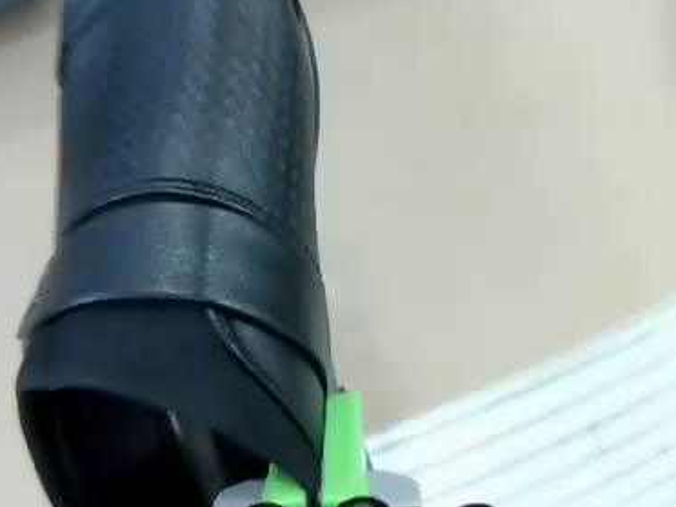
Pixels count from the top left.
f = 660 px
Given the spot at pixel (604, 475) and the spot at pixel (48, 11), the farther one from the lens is the spot at pixel (604, 475).
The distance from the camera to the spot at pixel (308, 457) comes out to 12 cm.
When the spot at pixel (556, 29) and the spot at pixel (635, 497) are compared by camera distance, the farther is the spot at pixel (635, 497).
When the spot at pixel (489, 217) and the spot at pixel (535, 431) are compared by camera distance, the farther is the spot at pixel (535, 431).
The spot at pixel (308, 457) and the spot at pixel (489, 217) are 34 cm apart.
